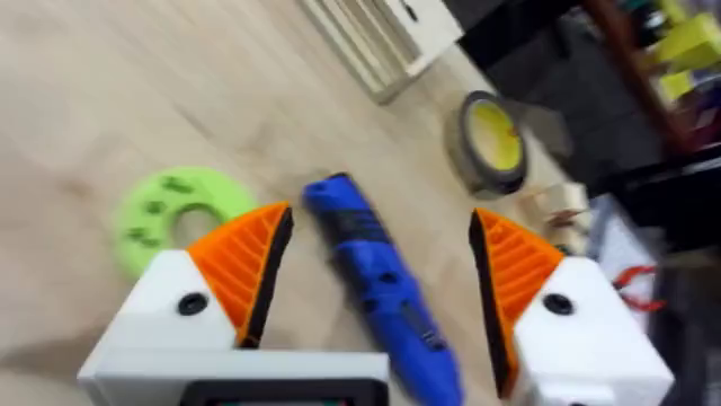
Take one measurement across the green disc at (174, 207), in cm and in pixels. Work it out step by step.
Physical span: about 7.6 cm
Opposite edges: (116, 243), (226, 177)
Apparent span = sqrt((226 - 116)^2 + (243 - 177)^2) = 128 px
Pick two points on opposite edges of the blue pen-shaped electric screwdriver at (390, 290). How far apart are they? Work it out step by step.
Physical span: about 4.4 cm
Opposite edges: (362, 306), (413, 278)
Apparent span = sqrt((413 - 362)^2 + (306 - 278)^2) = 58 px
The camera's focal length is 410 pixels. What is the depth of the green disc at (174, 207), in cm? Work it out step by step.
Distance = focal length * physical span / apparent span = 410 * 7.6 / 128 = 24.3 cm
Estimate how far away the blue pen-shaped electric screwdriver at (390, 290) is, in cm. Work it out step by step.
Distance = focal length * physical span / apparent span = 410 * 4.4 / 58 = 31.1 cm
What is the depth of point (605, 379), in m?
0.11
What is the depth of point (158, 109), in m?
0.28
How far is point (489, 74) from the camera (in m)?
2.04
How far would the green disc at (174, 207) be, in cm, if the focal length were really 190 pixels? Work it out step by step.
Distance = focal length * physical span / apparent span = 190 * 7.6 / 128 = 11.3 cm
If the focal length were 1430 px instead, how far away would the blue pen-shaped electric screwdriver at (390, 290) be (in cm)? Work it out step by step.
Distance = focal length * physical span / apparent span = 1430 * 4.4 / 58 = 108.5 cm
